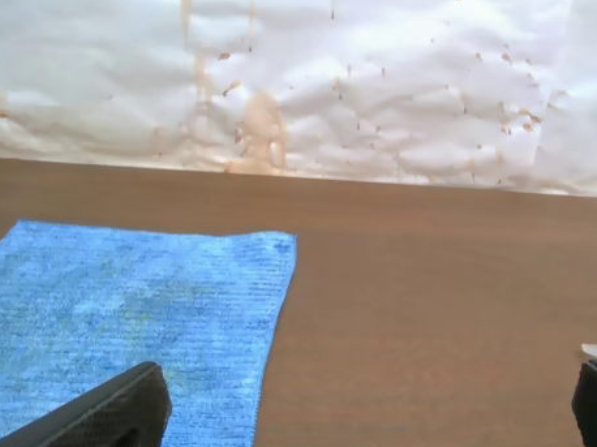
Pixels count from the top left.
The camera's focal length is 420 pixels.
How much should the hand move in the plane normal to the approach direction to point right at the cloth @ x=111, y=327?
0.210 metres to the left, 0.141 metres down

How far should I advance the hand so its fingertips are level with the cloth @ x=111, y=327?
approx. 0.179 metres

